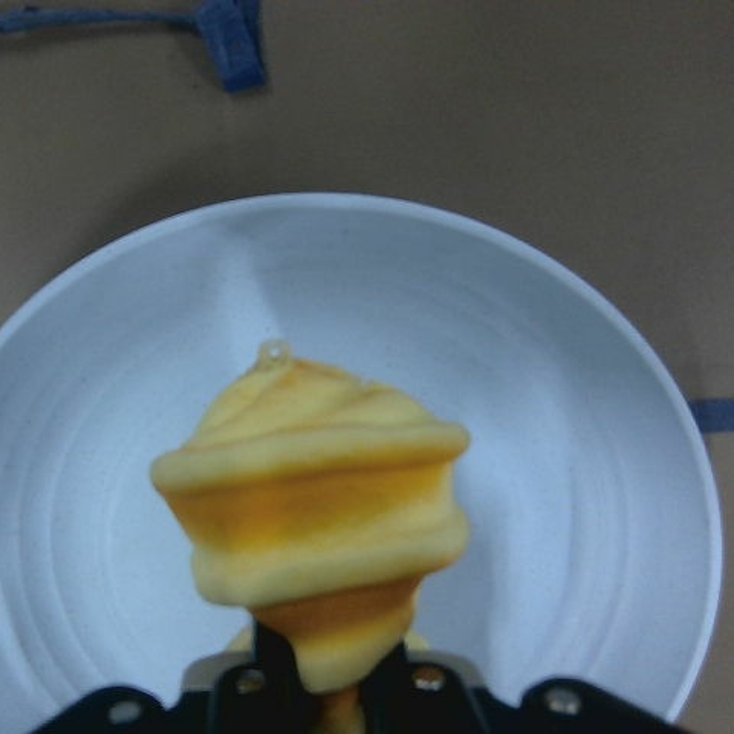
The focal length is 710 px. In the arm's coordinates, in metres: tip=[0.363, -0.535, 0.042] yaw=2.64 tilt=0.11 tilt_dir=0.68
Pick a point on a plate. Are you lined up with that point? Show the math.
Plate: at (54, 592)
Spot straight below the gripper: (315, 546)
Offset right in the picture ≈ -0.073 m
Offset up in the picture ≈ -0.009 m
Picture right, in the arm's axes = (cos(yaw), sin(yaw)) = (cos(2.64), sin(2.64)) = (-0.877, 0.481)
Picture up, in the arm's axes = (-sin(yaw), cos(yaw)) = (-0.481, -0.877)
Move = offset right × picture right + offset up × picture up = -0.073 × (-0.877, 0.481) + (-0.009) × (-0.481, -0.877) = (0.068, -0.027) m
Target = tip + move = (0.363, -0.535) + (0.068, -0.027) = (0.431, -0.562) m
Length of the move = √(0.068² + (-0.027)²) = 0.073 m
Lined up (within 0.02 m)? 0.073 ≥ 0.02, so no
